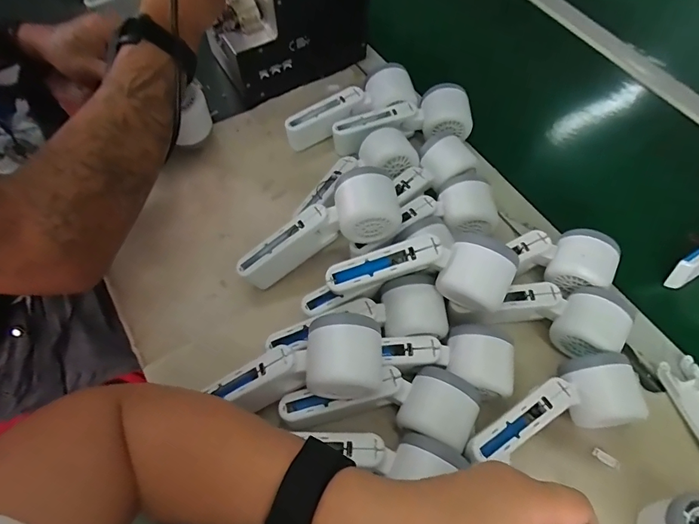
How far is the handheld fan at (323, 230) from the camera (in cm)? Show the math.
Endpoints: (236, 267), (398, 199)
Actual size ≈ 17.1 cm
Size in pixels = √((398 − 236)² + (267 − 199)²) = 176 px
Focal length ≈ 410 px
Depth = focal length × actual size / size in pixels = 410 × 17.1 / 176 = 39.8 cm
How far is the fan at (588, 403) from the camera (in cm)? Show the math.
Endpoints: (465, 451), (643, 394)
Actual size ≈ 16.4 cm
Size in pixels = √((643 − 465)² + (451 − 394)²) = 187 px
Depth = focal length × actual size / size in pixels = 410 × 16.4 / 187 = 36.0 cm
